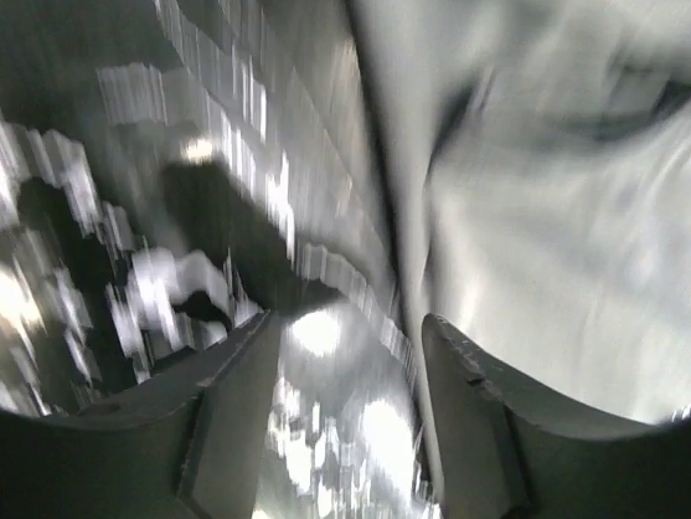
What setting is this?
The photo is too blurred to tell what the setting is.
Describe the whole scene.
The view is badly blurred, with two dark gripper fingers at the bottom. On the right is a pale grey, creased-looking area that could be fabric. On the left are dark shapes and bright, streaky highlights, as if from something shiny.
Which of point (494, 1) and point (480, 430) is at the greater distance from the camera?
point (494, 1)
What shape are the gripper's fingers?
They are wide at the base and taper to narrow tips that point up.
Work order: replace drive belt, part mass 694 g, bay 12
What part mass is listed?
The listed part mass is 694 g.
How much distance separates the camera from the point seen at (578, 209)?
~8.1 inches
